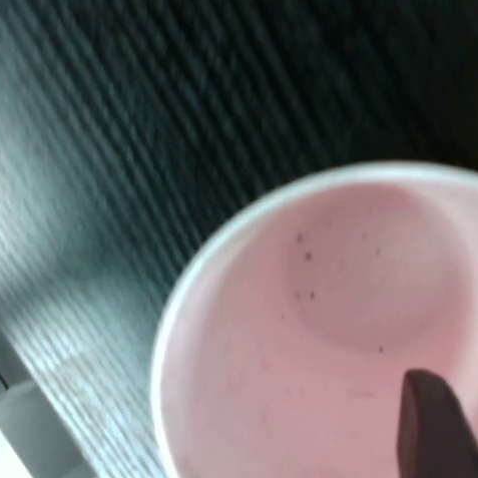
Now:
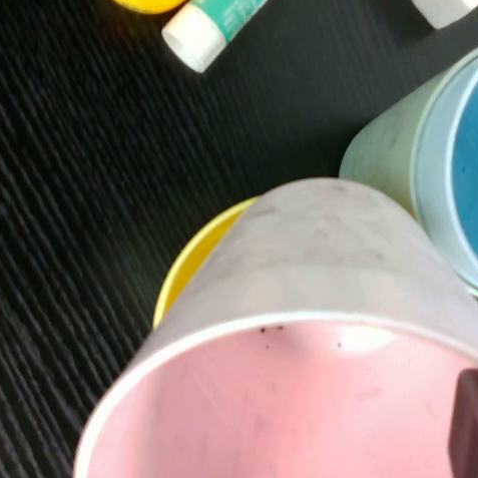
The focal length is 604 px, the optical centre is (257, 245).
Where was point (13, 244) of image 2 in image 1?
[360, 13]
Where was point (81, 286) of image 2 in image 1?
[451, 69]
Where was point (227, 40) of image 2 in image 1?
out of view
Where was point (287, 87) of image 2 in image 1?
out of view
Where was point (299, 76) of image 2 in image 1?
out of view
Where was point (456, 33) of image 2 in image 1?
out of view
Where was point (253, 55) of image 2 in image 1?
out of view
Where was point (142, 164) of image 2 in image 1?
out of view
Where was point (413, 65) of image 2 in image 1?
out of view
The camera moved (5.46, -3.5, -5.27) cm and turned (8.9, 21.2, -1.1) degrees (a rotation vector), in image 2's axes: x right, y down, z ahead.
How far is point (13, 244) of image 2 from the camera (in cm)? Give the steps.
Same point in image 1: (360, 13)
Lens distortion: small
With the camera's turn undone = (360, 13) rotated by (-8.9, -21.2, 1.1) degrees = (137, 115)
Parallax in y = 115 - 244 = -129 px
Pixels from centre = 115 - 245 = -130 px
Depth = (focal length · move down - pixels from centre · move ahead) / parallax = (604 · (-3.5) - (-130) · (-5.27)) / (-129) = (-2114 - 685.1) / (-129) = -2799.1 / (-129) = 21.7 cm
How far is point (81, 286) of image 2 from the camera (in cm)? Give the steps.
Same point in image 1: (451, 69)
Lens distortion: small
With the camera's turn undone = (451, 69) rotated by (-8.9, -21.2, 1.1) degrees = (221, 175)
Parallax in x = 221 - 81 = 140 px
Pixels from centre = 221 - 257 = -36 px
Depth = (focal length · move right - pixels from centre · move ahead) / parallax = (604 · 5.46 - (-36) · (-5.27)) / 140 = (3297.84 - 189.72) / 140 = 3108.12 / 140 = 22.2 cm
